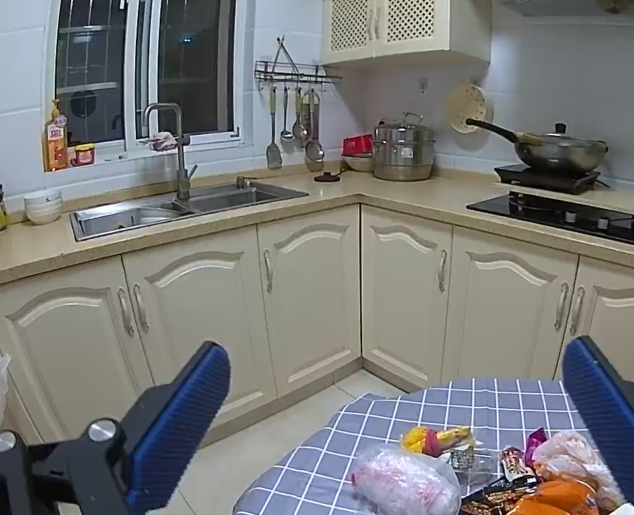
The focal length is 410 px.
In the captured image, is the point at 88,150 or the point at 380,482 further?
the point at 88,150

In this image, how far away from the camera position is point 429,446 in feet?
1.33

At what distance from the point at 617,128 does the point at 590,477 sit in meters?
1.35

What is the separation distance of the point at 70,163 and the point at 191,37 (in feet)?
2.45

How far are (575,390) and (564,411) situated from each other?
46.2cm

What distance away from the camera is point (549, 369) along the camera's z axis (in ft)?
3.32

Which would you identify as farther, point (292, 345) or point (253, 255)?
point (292, 345)

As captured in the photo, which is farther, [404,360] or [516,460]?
[404,360]

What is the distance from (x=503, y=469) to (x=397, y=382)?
48.68 inches

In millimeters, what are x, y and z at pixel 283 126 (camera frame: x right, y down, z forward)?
(-173, -616, 1859)

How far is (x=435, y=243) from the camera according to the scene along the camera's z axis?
1250 millimetres

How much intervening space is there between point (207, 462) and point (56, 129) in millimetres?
1299

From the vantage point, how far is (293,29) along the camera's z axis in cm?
172.7

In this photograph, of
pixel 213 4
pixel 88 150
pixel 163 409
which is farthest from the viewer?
pixel 213 4

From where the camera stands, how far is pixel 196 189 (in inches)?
63.50

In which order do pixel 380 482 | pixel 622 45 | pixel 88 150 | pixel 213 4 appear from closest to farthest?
pixel 380 482 → pixel 622 45 → pixel 88 150 → pixel 213 4

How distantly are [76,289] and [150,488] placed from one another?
104.8cm

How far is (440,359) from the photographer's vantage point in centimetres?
135.8

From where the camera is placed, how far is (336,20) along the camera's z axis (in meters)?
1.73

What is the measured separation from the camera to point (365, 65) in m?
1.85

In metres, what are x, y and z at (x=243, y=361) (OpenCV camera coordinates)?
(-0.254, 0.347, 1.327)

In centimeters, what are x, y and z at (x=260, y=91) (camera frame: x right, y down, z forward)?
(-27.9, -74.6, 174.6)

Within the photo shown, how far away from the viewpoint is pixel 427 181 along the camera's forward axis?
1687mm
